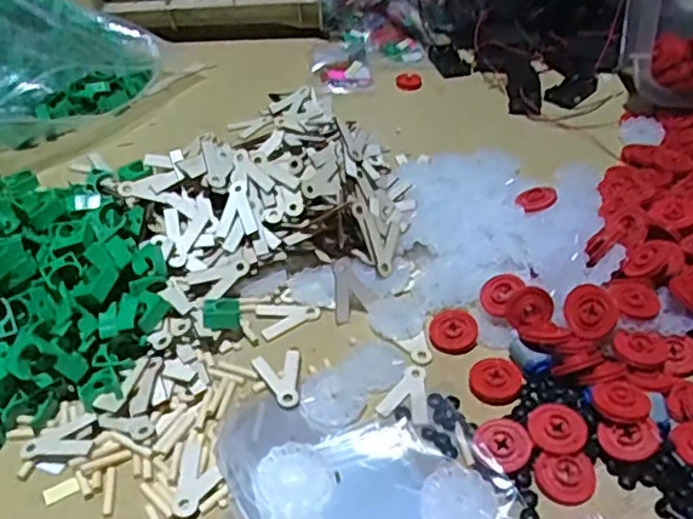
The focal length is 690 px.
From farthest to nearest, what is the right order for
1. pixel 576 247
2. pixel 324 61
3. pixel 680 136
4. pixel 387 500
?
pixel 324 61
pixel 680 136
pixel 576 247
pixel 387 500

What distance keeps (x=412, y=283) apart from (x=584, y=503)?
0.634 feet

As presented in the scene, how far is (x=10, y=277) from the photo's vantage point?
1.452 ft

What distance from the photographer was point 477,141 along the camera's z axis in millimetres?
673

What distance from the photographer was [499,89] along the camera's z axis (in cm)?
73.6

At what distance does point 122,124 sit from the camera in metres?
0.70

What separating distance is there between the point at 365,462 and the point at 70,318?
0.21 m

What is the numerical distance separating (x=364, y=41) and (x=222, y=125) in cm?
22.3

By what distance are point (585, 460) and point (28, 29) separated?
66.1 centimetres

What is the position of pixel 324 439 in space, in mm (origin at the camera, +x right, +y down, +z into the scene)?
(-13, 106, 408)

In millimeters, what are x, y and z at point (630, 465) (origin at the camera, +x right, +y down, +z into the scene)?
(159, 115, 387)

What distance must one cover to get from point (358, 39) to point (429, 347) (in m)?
0.48

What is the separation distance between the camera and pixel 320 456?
15.70 inches

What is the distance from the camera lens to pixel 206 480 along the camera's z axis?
0.39 metres

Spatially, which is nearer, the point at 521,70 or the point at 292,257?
the point at 292,257

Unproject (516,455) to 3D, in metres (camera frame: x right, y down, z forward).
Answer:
(0.096, 0.111, 0.391)

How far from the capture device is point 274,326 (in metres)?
0.48

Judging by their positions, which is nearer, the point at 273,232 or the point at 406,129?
the point at 273,232

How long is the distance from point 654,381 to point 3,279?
411 mm

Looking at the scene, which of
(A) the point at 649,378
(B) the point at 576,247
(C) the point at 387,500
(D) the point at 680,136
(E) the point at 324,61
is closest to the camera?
(C) the point at 387,500

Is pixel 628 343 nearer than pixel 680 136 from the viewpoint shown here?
Yes

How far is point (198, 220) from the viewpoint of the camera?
51.5 cm

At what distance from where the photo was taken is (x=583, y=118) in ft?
2.27
